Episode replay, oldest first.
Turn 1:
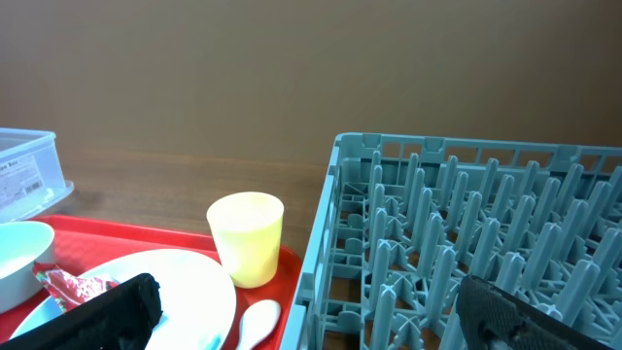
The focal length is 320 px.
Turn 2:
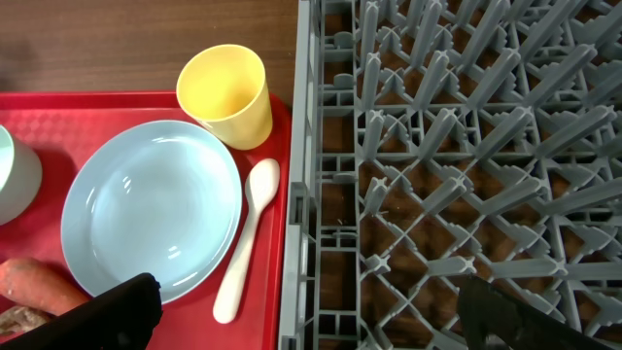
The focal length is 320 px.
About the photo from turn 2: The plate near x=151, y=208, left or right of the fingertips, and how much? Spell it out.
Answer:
sixteen centimetres to the left
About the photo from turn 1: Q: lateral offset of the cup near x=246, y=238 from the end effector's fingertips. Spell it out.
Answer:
six centimetres to the left
